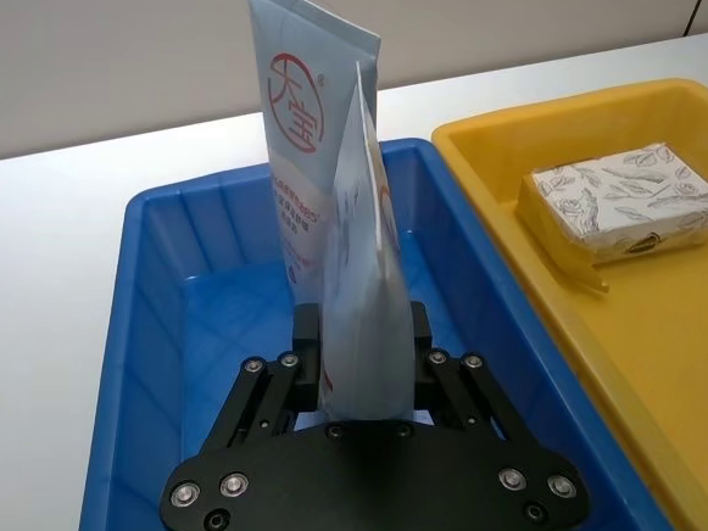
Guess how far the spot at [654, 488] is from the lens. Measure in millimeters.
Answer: 160 mm
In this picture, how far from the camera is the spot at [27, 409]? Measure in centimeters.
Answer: 24.9 cm
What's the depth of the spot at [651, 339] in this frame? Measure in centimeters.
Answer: 26.3 cm
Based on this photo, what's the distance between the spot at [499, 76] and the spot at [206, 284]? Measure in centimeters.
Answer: 36.5 cm
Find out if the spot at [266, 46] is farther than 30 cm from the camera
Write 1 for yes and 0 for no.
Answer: 0
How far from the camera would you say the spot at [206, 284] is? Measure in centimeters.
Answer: 30.4 cm
